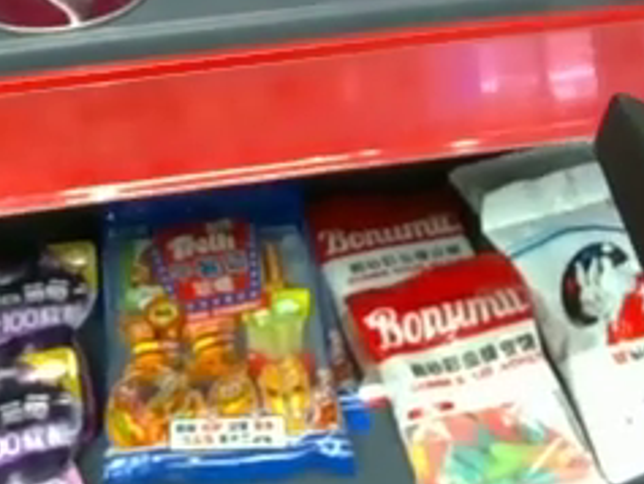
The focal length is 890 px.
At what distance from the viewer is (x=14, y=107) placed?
0.242 m

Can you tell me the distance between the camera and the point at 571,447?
0.633 meters

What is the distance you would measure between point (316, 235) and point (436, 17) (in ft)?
1.533

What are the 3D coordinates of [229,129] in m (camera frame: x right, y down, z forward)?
(-0.027, -0.033, 0.258)

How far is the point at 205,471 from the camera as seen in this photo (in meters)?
0.591

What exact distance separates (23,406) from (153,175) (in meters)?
0.408

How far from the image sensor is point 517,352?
639 mm

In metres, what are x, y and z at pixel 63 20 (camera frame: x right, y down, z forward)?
(-0.075, -0.064, 0.248)

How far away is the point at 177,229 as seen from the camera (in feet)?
2.244

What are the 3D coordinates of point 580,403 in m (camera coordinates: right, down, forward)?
(0.173, 0.109, 0.650)

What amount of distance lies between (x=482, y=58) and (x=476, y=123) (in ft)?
0.066

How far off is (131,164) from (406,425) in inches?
16.12

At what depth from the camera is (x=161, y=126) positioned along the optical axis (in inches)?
9.98

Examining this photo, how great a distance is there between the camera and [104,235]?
0.679 meters

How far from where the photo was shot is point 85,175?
254 mm

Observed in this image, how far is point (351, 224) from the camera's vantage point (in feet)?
2.388

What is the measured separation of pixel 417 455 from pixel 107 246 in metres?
0.268

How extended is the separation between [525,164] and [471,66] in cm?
48.4
